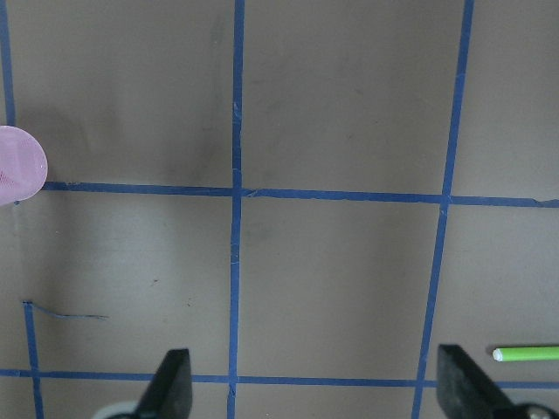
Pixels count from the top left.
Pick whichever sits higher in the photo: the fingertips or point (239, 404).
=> The fingertips
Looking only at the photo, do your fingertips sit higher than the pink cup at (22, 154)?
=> No
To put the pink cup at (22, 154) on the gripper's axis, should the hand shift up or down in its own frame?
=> Up
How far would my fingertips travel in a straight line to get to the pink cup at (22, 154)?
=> About 38.6 centimeters
